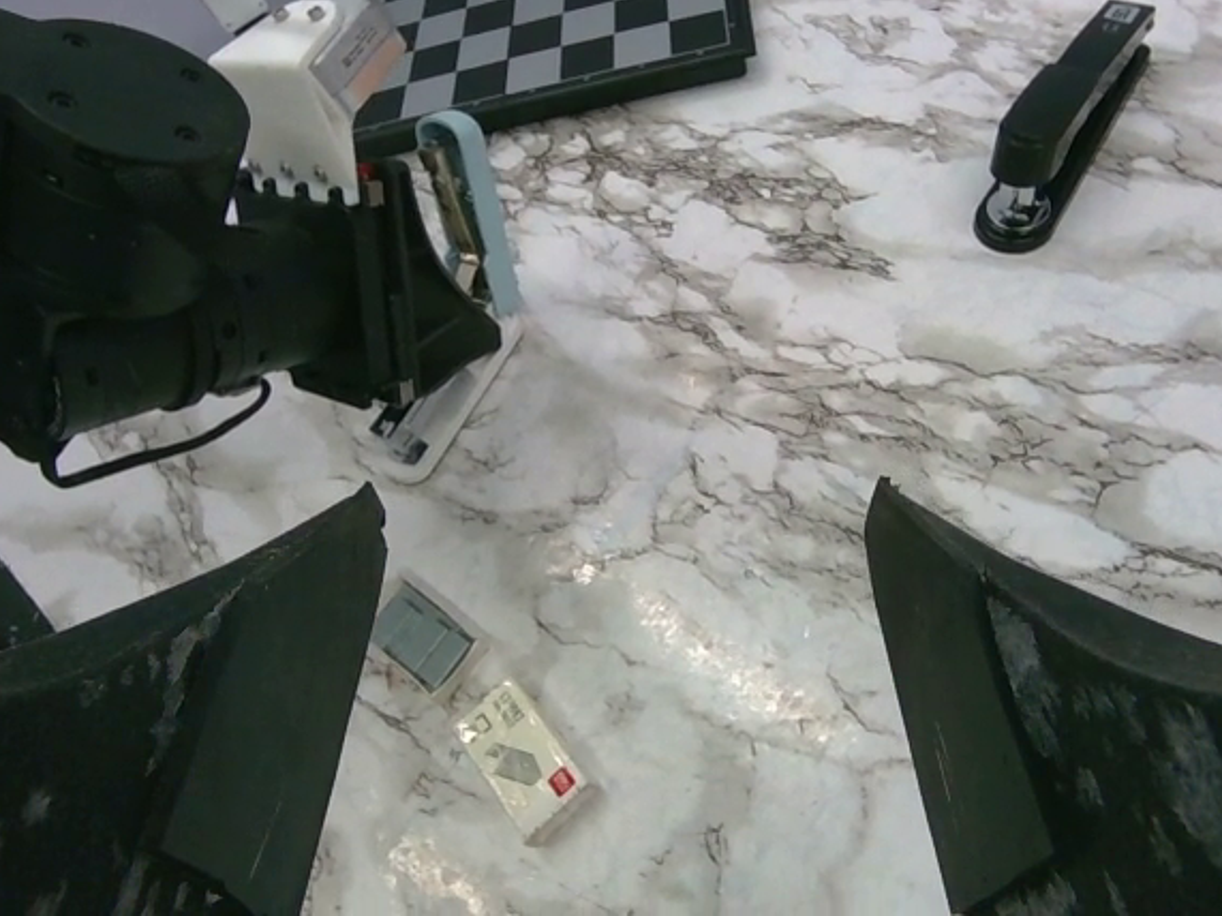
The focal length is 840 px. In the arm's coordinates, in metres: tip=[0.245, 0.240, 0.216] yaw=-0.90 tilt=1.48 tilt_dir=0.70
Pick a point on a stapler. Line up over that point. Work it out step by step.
Stapler: at (1054, 129)
Where the gripper would land: (775, 759)
Error right in the image ≈ 0.148 m
Error up in the image ≈ 0.231 m
Image right, in the arm's axes = (cos(yaw), sin(yaw)) = (cos(-0.90), sin(-0.90)) = (0.622, -0.783)
Image up, in the arm's axes = (-sin(yaw), cos(yaw)) = (0.783, 0.622)
Move = error right × image right + error up × image up = 0.148 × (0.622, -0.783) + 0.231 × (0.783, 0.622) = (0.273, 0.028) m
Target = tip + move = (0.245, 0.240) + (0.273, 0.028) = (0.518, 0.268) m
Length of the move = √(0.273² + 0.028²) = 0.274 m
Lined up before moving (within 0.02 m)? 0.274 ≥ 0.02, so no
